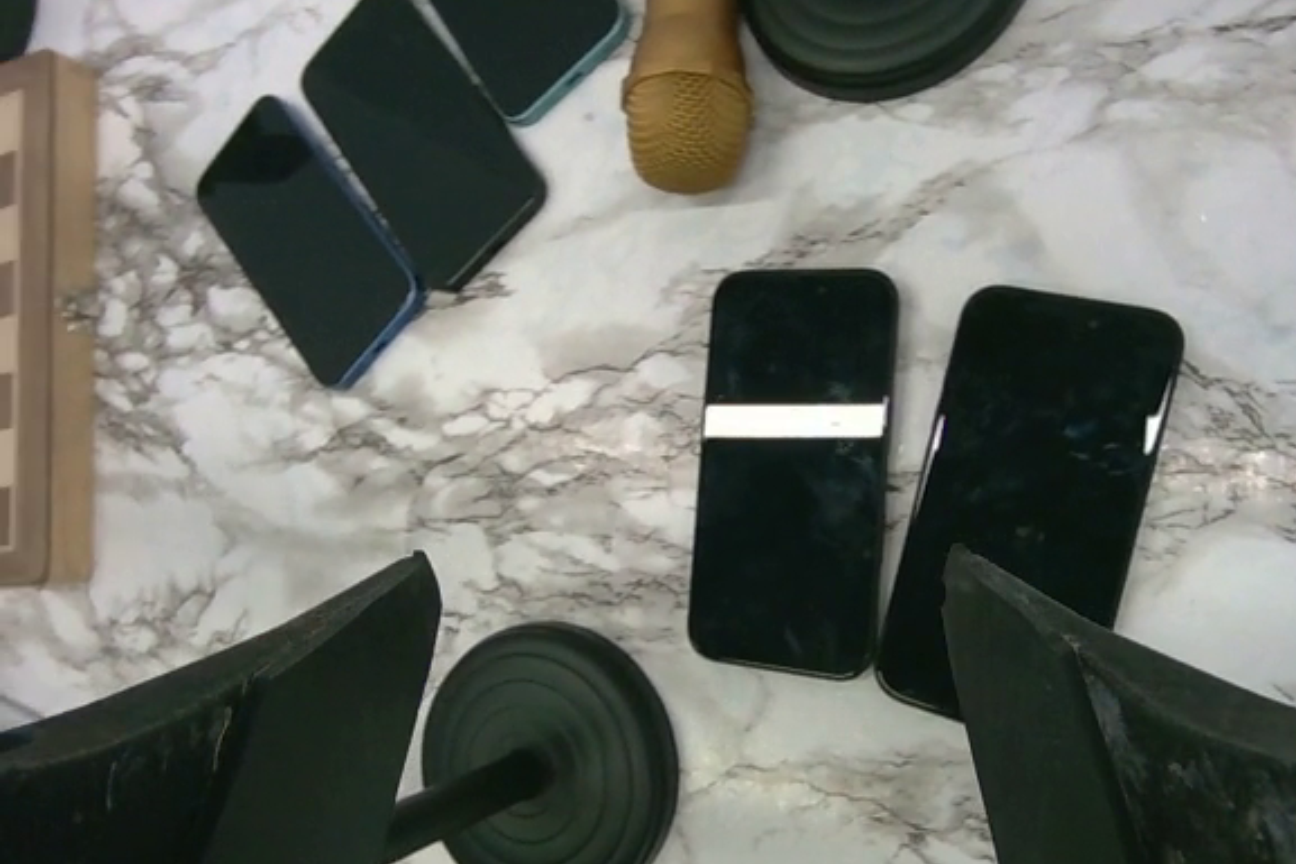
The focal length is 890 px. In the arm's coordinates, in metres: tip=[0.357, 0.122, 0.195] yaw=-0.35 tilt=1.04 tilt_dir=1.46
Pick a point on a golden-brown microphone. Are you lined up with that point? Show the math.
Golden-brown microphone: at (686, 90)
Where the gripper would land if lowered vertically: (891, 570)
Error right in the picture ≈ -0.056 m
Error up in the picture ≈ 0.166 m
Picture right, in the arm's axes = (cos(yaw), sin(yaw)) = (cos(-0.35), sin(-0.35)) = (0.939, -0.343)
Picture up, in the arm's axes = (-sin(yaw), cos(yaw)) = (0.343, 0.939)
Move = error right × picture right + error up × picture up = -0.056 × (0.939, -0.343) + 0.166 × (0.343, 0.939) = (0.004, 0.175) m
New position = tip + move = (0.357, 0.122) + (0.004, 0.175) = (0.361, 0.297) m
Distance to move = √(0.004² + 0.175²) = 0.175 m
Lined up (within 0.02 m)? 0.175 ≥ 0.02, so no
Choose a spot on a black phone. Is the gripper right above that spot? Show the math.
Black phone: at (1061, 382)
Where the gripper would land if lowered vertically: (891, 570)
Error right in the picture ≈ 0.059 m
Error up in the picture ≈ 0.061 m
Picture right, in the arm's axes = (cos(yaw), sin(yaw)) = (cos(-0.35), sin(-0.35)) = (0.939, -0.343)
Picture up, in the arm's axes = (-sin(yaw), cos(yaw)) = (0.343, 0.939)
Move = error right × picture right + error up × picture up = 0.059 × (0.939, -0.343) + 0.061 × (0.343, 0.939) = (0.076, 0.037) m
New position = tip + move = (0.357, 0.122) + (0.076, 0.037) = (0.433, 0.159) m
Distance to move = √(0.076² + 0.037²) = 0.085 m
Lined up (within 0.02 m)? 0.085 ≥ 0.02, so no
